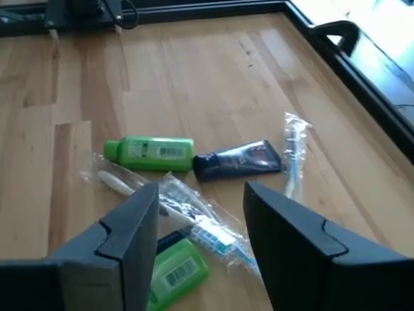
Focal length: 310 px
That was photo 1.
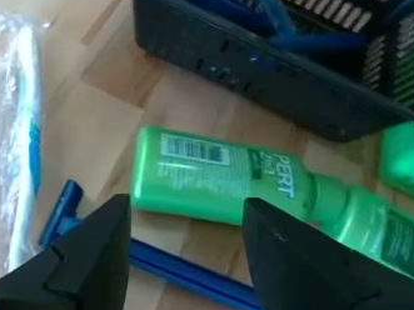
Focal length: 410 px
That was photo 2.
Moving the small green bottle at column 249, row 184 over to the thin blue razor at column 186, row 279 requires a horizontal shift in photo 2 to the left.
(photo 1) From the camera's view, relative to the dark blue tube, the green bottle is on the left.
